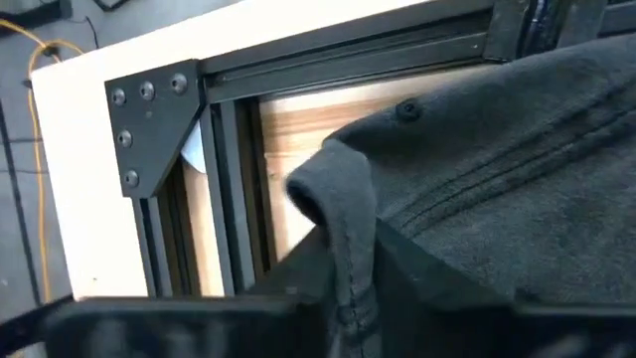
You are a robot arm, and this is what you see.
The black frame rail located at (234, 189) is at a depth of 147mm.
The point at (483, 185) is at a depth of 117mm.
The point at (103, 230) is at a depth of 207mm.
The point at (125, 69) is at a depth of 178mm.
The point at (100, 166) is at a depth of 197mm.
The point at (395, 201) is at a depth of 125mm.
